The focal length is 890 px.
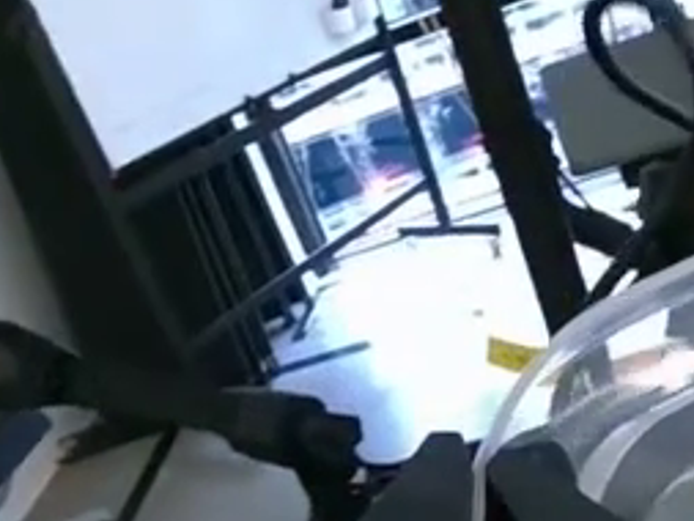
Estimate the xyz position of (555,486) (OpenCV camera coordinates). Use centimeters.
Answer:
(2.1, 2.3, 8.8)

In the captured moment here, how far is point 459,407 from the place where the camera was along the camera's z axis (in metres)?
2.411

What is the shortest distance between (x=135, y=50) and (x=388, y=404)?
128.7 cm

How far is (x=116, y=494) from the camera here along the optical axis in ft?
9.134

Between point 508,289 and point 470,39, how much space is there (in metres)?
2.383

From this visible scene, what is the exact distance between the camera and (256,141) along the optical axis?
320.2cm

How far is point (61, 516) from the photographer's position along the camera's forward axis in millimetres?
2793

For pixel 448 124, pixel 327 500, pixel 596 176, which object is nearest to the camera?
pixel 327 500

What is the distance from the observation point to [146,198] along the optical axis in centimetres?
281.8

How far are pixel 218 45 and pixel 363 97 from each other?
72.5 cm

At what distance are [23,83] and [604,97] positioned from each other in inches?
80.39

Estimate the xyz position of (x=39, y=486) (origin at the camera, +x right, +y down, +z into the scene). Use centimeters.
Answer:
(-105.2, 77.9, 305.4)

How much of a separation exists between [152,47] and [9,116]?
52.1 cm

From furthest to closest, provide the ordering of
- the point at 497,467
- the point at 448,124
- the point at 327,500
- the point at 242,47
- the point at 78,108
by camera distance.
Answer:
the point at 448,124 > the point at 242,47 > the point at 78,108 > the point at 327,500 > the point at 497,467

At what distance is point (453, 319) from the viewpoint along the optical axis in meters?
2.931

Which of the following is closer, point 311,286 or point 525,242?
point 525,242

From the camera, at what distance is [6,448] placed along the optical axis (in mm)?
2222

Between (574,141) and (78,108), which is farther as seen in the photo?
(78,108)

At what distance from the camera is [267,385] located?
3090 millimetres

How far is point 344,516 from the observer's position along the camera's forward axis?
0.791 metres

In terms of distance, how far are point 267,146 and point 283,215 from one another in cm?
26.9

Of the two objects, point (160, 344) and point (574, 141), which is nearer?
point (574, 141)

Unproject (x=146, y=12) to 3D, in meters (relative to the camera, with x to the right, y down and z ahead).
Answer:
(-0.594, -0.738, 2.747)
